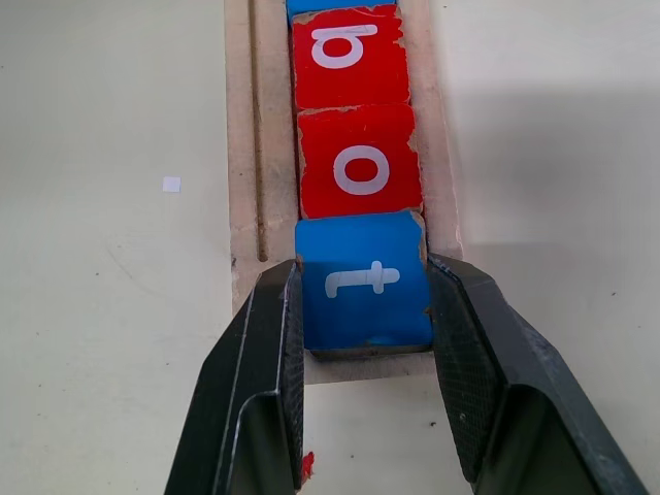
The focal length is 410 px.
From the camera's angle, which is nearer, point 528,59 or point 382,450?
point 382,450

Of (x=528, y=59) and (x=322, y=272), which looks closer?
(x=322, y=272)

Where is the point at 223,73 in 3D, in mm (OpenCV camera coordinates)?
(-33, -56, 130)

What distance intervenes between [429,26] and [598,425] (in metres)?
0.118

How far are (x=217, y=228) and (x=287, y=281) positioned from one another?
43 millimetres

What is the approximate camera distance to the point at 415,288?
0.093 m

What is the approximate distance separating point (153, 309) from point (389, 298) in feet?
0.227

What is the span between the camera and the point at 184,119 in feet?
0.418

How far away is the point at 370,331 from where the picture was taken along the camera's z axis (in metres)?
0.092

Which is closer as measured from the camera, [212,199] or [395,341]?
[395,341]

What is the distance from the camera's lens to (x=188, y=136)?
12.6 centimetres

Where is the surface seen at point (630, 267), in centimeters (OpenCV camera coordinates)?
(8.7, 0.6, 11.4)

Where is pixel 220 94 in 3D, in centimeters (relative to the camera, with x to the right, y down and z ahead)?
(-3.4, -4.9, 12.9)

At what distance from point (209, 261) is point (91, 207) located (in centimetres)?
4.2

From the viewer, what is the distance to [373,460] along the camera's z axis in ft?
0.322

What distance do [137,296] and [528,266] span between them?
11.3cm

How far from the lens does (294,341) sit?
0.251 feet

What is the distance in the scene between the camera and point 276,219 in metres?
0.110

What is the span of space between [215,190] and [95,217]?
0.124 feet

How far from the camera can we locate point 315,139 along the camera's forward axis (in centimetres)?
10.6

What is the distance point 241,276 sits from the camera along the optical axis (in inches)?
4.29
